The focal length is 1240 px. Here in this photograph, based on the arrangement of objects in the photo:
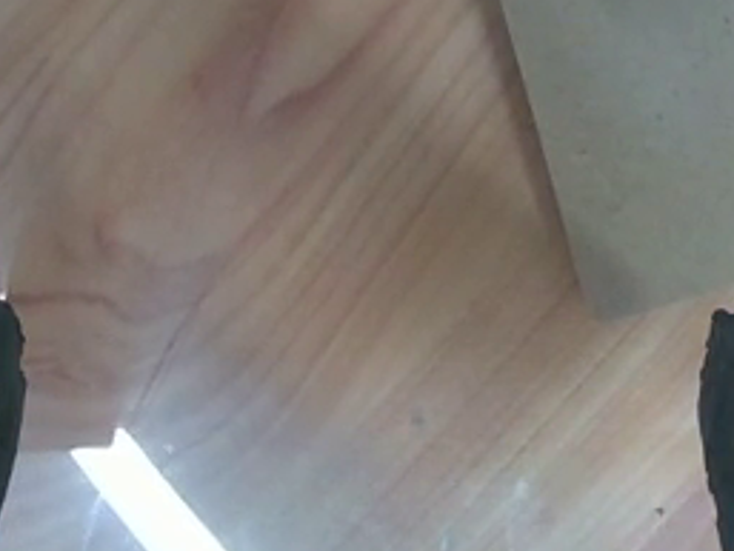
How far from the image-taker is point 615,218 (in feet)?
0.556

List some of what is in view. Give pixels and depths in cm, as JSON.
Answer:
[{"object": "sheet", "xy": [678, 41], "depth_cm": 16.1}]

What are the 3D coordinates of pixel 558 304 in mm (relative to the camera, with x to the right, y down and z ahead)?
(27, 4, 174)

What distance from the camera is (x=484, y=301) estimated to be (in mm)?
174

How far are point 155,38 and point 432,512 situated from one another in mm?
78

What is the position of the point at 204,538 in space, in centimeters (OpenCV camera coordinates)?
(-2.4, 3.8, 18.3)

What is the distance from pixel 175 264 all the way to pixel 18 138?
2.7cm

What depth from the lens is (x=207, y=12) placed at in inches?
6.41

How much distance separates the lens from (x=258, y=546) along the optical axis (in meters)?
0.183

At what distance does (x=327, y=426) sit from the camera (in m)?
0.178

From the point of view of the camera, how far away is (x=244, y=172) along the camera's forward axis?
0.169 m

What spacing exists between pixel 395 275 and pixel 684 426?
0.156ft

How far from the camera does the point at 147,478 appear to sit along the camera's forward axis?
18.0 centimetres

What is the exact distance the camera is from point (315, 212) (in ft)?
0.559

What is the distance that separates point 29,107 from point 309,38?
0.039 m
